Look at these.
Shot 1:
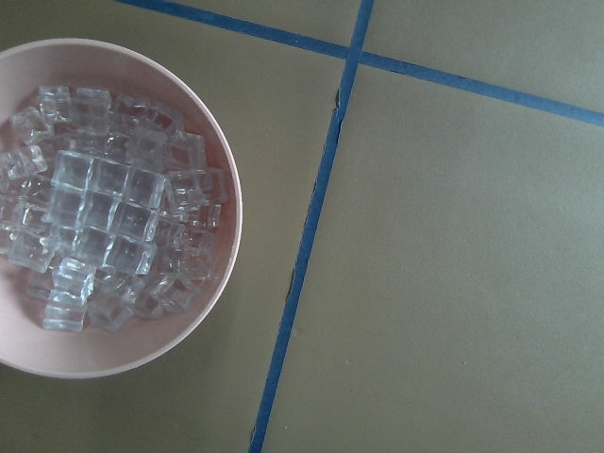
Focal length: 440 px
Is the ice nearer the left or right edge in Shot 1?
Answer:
Left.
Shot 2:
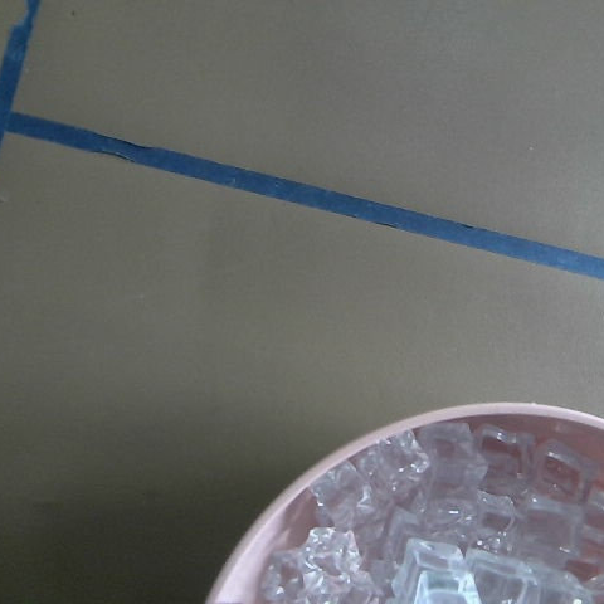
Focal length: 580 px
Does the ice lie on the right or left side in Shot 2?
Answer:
Right.
